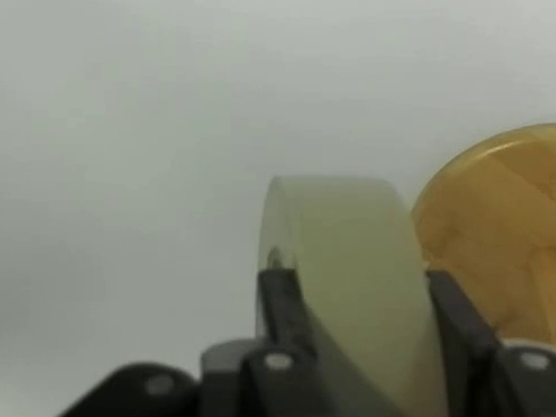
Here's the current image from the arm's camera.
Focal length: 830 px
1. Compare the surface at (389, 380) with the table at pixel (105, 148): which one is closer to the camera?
The surface at (389, 380)
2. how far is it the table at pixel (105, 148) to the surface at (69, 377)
18.6cm
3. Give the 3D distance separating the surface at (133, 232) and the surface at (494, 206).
21.9cm
